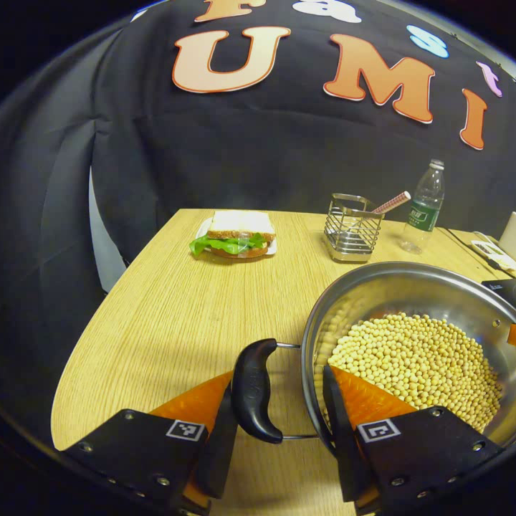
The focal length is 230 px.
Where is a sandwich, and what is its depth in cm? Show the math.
Position in the image: (239, 237)
Edges: (207, 232), (275, 236)
Size in the image = √((275 - 207)² + (236 - 232)²) = 68 px
Physical size ≈ 10.5 cm
Depth = focal length · physical size / size in the image = 230 · 10.5 / 68 = 35.5 cm
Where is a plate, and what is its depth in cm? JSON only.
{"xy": [270, 253], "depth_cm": 36.9}
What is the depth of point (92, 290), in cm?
52.2
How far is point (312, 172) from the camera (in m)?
0.615
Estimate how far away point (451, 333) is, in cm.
21.1
